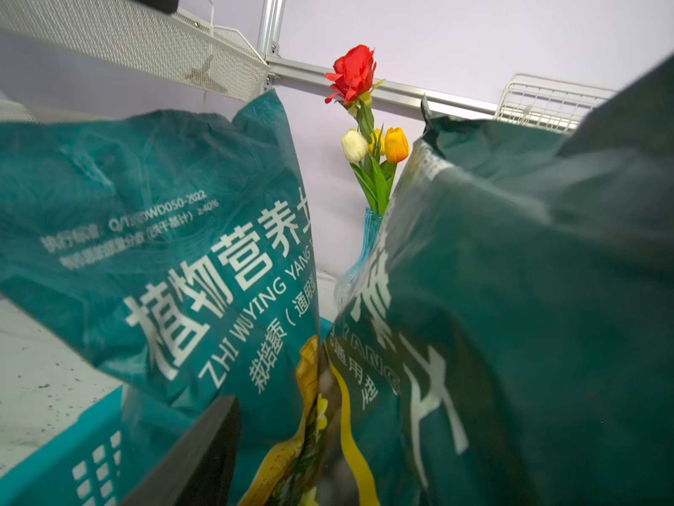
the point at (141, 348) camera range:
0.091 meters
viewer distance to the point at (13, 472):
0.144 meters
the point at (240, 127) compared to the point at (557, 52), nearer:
the point at (240, 127)
